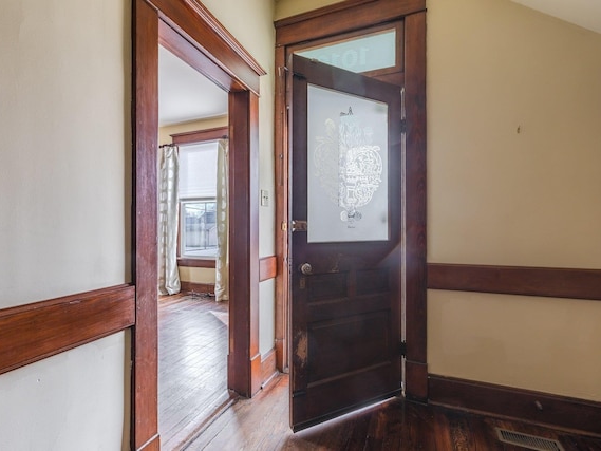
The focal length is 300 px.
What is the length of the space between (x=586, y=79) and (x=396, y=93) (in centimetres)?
107

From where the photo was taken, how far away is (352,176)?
81.1 inches

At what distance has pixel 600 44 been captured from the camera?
1840 mm

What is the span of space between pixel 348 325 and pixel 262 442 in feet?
2.69

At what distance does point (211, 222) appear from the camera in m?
5.31

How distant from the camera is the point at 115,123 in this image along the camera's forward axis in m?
1.20

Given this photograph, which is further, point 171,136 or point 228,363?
point 171,136

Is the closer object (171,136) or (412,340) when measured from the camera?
(412,340)

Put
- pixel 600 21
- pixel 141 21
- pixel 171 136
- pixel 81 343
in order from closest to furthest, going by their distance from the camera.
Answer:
1. pixel 81 343
2. pixel 141 21
3. pixel 600 21
4. pixel 171 136

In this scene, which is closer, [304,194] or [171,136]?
[304,194]

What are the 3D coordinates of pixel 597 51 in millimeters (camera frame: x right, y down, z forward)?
(1743, -1026, 1846)

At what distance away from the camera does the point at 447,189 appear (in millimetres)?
2124

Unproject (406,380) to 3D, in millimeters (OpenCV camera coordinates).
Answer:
(740, 1093, 2157)

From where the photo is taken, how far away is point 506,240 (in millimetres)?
2005

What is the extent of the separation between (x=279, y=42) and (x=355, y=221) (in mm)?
1689

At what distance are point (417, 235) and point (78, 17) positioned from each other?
2.12 m

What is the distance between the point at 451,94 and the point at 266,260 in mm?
1779

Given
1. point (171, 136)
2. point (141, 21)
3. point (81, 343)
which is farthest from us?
point (171, 136)

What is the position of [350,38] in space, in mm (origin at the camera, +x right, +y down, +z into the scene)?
(385, -1464, 2382)

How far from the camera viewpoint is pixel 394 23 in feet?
7.38

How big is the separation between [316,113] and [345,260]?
37.6 inches

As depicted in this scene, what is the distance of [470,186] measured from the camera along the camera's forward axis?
2.08m

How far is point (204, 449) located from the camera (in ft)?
5.32
